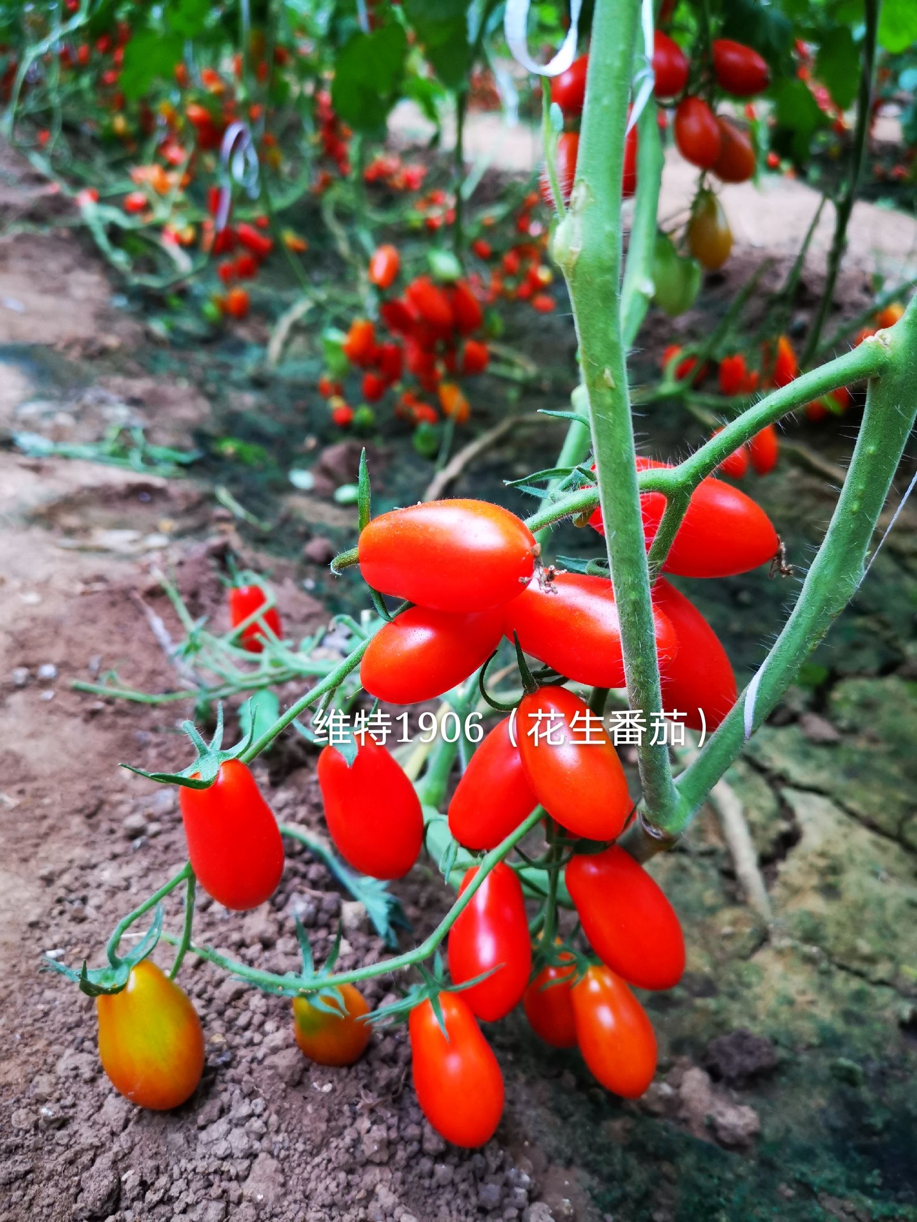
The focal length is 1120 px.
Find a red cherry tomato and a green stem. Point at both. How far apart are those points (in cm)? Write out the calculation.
Red cherry tomato: at (709, 530), depth ~ 24.9 cm
Green stem: at (383, 964), depth ~ 27.1 cm
Gap in the image plane ~ 12.7 cm
Depth gap = 27.1 - 24.9 = 2.2 cm
Distance = sqrt(gap in the image plane**2 + depth gap**2) = sqrt(12.7**2 + 2.2**2) = 12.9 cm
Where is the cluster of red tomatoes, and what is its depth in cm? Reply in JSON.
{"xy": [414, 345], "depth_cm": 67.2}
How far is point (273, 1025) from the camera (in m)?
0.31
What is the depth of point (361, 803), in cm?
28.2
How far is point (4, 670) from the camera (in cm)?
39.5
